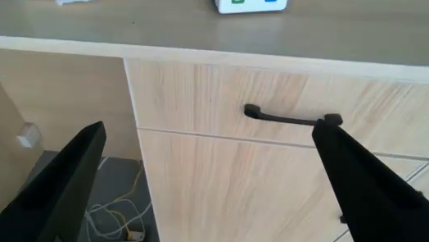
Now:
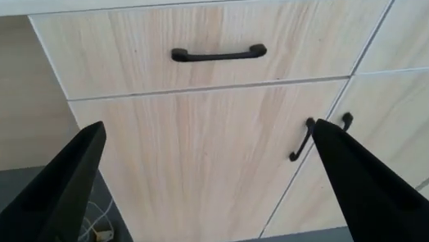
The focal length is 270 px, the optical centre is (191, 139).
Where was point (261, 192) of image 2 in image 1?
[301, 241]
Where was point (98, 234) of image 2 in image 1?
[130, 233]
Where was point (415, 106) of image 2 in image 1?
out of view
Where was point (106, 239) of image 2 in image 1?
[136, 240]
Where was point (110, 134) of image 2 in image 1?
[167, 163]
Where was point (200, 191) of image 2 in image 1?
[238, 226]
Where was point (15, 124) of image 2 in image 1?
[80, 115]
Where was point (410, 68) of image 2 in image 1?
out of view
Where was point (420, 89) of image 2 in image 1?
out of view
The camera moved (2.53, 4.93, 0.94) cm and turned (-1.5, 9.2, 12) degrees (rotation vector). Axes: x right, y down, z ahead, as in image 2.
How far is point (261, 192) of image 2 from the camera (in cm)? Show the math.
Match in image 1: (301, 241)
Lens distortion: small
Corrected for the turn = (301, 241) rotated by (1.5, -9.2, -12) degrees = (269, 209)
Shift in y = 209 - 192 = 17 px
Pixels from centre = 209 - 139 = 70 px
Depth = (focal length * move down - pixels from centre * move ahead) / shift = (270 * 4.93 - 70 * 0.94) / 17 = (1331.1 - 65.8) / 17 = 1265.3 / 17 = 74.4 cm
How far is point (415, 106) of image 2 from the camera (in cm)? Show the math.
Match in image 1: out of view, so can't triangulate
Estimated depth: about 55.6 cm
